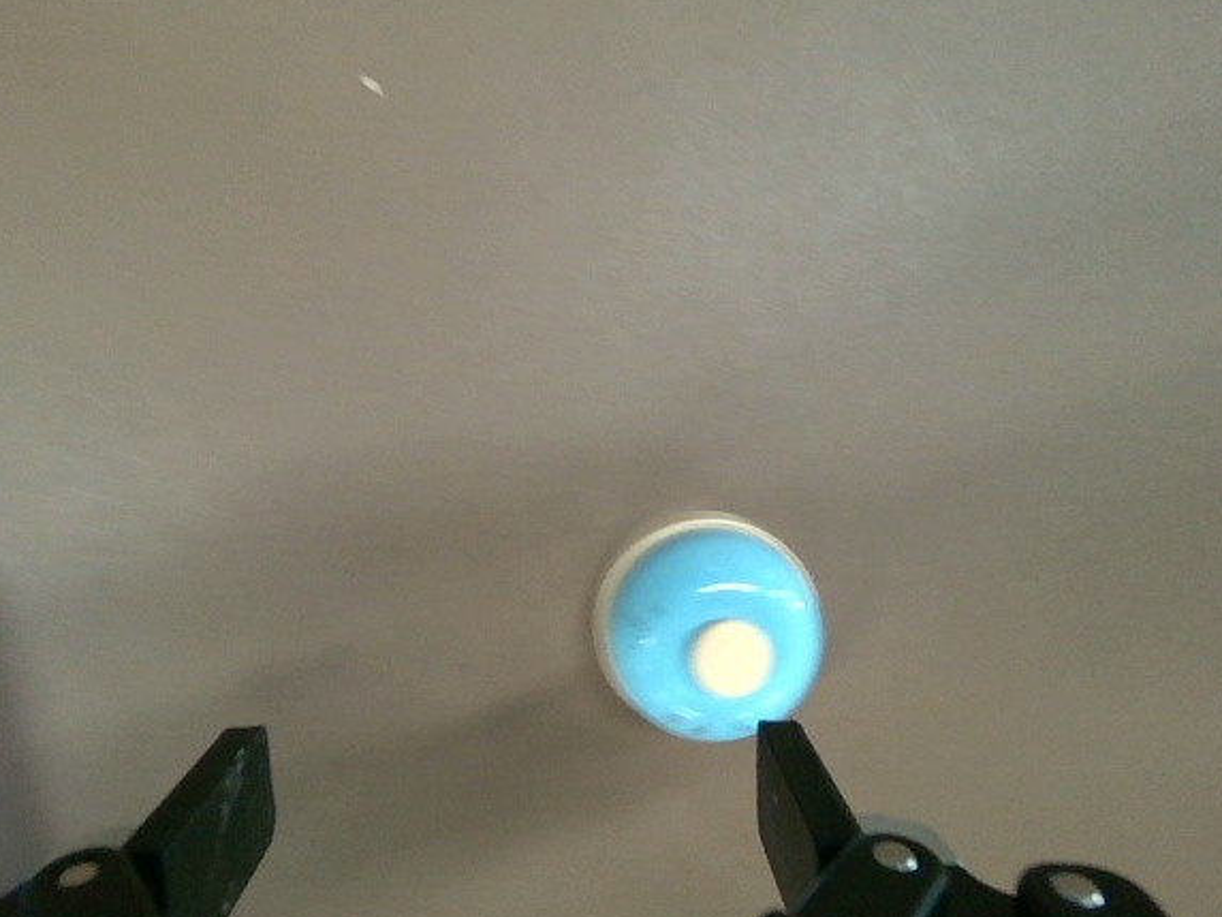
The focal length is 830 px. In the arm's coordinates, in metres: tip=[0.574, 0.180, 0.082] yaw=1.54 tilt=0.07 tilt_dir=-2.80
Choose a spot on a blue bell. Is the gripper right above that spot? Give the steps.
Blue bell: at (708, 655)
Going straight down, the gripper lands at: (538, 616)
Error right in the picture ≈ 0.047 m
Error up in the picture ≈ -0.001 m
Picture right, in the arm's axes = (cos(yaw), sin(yaw)) = (cos(1.54), sin(1.54)) = (0.031, 1.000)
Picture up, in the arm's axes = (-sin(yaw), cos(yaw)) = (-1.000, 0.031)
Move = error right × picture right + error up × picture up = 0.047 × (0.031, 1.000) + (-0.001) × (-1.000, 0.031) = (0.002, 0.047) m
New position = tip + move = (0.574, 0.180) + (0.002, 0.047) = (0.576, 0.227) m
Length of the move = √(0.002² + 0.047²) = 0.047 m
Lined up (within 0.02 m)? 0.047 ≥ 0.02, so no
